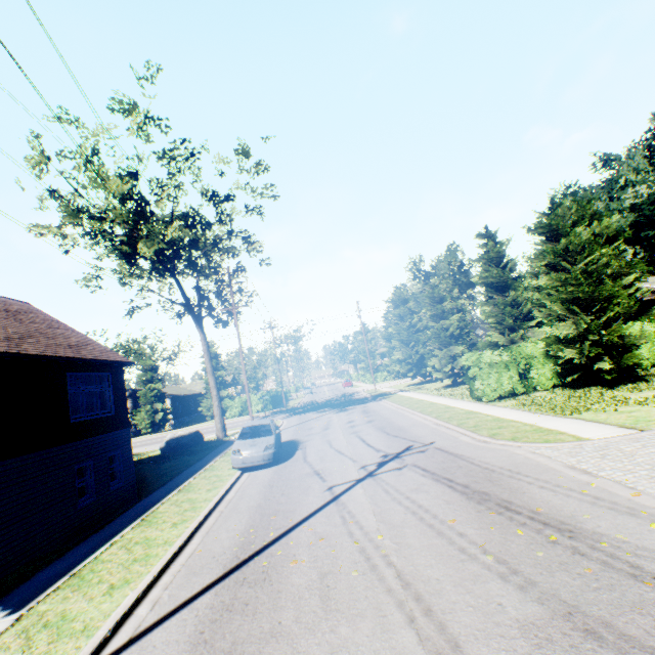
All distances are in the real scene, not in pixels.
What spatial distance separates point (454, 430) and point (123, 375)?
16700 millimetres

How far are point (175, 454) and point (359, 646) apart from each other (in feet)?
69.0

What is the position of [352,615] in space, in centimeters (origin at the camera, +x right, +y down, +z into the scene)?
(33, 384, 436)

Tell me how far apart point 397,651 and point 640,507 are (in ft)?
15.9

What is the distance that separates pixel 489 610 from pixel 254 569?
3.97 metres

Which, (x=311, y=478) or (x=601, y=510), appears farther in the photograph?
(x=311, y=478)

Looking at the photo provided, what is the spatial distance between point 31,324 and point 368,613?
18078 mm

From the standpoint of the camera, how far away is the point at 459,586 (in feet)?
14.8

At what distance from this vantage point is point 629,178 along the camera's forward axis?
5656 centimetres

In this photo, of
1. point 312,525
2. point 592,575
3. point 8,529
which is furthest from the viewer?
point 8,529

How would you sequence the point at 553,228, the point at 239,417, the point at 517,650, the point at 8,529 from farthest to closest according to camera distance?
1. the point at 239,417
2. the point at 553,228
3. the point at 8,529
4. the point at 517,650

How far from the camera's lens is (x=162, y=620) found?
5.05 metres

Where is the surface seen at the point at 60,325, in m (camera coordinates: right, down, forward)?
(-14.21, -0.08, 17.45)

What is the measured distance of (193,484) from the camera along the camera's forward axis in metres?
12.5

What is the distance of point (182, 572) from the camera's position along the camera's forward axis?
6.38 m

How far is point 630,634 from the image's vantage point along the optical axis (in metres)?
3.35

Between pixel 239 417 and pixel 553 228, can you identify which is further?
pixel 239 417

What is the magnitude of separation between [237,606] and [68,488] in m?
11.6

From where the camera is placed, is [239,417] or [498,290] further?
[239,417]

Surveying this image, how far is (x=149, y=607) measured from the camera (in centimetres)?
546

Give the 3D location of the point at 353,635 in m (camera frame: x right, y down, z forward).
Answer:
(0.32, 3.79, 4.04)

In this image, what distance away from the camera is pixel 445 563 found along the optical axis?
16.6 ft

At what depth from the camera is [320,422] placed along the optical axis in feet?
77.0
